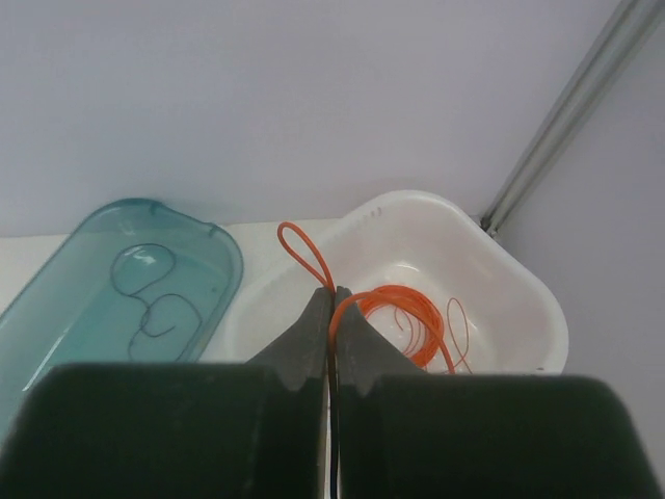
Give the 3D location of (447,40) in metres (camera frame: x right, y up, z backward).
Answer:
(0.117, 0.221, -0.414)

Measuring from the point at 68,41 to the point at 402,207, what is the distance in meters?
0.405

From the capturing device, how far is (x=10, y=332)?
51.1 cm

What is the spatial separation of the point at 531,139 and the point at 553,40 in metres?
0.158

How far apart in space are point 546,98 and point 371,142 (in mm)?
221

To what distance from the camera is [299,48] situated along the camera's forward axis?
40.8 centimetres

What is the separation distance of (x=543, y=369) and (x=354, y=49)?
0.393 meters

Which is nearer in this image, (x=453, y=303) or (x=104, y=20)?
(x=104, y=20)

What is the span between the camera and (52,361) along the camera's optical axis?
556 millimetres

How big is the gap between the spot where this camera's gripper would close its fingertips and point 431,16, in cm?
36.0

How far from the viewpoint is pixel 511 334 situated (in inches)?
20.44

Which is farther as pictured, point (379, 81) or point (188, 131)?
point (188, 131)

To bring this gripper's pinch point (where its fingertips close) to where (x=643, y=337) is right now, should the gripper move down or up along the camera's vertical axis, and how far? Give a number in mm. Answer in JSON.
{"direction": "down", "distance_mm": 69}

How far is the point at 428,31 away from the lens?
0.405 m

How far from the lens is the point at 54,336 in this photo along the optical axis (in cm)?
56.3

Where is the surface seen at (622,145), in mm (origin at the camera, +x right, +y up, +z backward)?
(310, 118, -430)

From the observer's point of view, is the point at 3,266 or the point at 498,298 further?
the point at 3,266

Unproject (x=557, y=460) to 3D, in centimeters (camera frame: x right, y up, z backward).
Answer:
(1.6, -1.5, -2.9)

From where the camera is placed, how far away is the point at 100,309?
0.597 metres

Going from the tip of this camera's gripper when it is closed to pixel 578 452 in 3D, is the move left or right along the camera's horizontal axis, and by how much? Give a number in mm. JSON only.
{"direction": "right", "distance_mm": 19}

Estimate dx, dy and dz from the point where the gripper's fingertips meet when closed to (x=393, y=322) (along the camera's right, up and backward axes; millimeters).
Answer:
(90, -83, -453)

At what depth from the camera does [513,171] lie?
24.26 inches

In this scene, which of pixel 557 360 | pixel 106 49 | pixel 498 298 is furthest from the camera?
pixel 498 298

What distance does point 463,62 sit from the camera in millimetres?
441

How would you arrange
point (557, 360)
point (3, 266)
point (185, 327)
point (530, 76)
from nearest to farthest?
point (557, 360), point (530, 76), point (185, 327), point (3, 266)

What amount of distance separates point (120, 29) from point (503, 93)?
41.8 centimetres

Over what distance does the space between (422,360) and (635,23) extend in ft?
1.467
